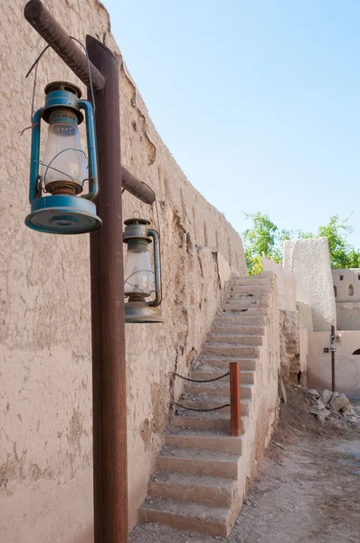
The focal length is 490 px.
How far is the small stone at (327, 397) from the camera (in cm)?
1085.2
